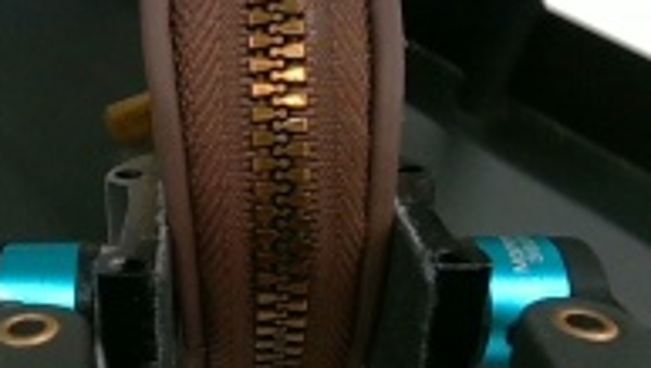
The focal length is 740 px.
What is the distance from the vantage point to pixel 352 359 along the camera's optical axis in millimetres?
102

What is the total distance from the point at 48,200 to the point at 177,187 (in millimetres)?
102

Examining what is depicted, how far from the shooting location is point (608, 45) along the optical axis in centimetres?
19.2

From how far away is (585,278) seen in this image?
9.1cm

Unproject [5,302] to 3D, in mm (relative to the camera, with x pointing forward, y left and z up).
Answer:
(80, 37, -14)

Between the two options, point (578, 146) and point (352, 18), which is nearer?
point (352, 18)

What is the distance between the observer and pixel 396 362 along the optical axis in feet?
0.313

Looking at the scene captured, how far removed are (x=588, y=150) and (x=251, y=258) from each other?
0.462 feet

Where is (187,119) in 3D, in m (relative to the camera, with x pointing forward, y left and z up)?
(0.088, 0.017, 0.008)

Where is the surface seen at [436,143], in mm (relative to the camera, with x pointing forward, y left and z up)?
(206, -29, 10)

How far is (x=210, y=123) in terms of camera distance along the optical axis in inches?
3.42

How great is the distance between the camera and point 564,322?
7.9 cm

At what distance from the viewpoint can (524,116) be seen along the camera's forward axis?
0.214 m

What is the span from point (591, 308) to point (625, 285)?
0.109 m

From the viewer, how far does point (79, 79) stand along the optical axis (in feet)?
0.679

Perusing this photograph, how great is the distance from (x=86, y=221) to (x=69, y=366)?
116 millimetres

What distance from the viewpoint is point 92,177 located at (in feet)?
0.603

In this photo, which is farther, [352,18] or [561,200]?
[561,200]

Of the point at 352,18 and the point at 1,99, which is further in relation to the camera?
the point at 1,99

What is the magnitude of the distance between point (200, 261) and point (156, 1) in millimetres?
32
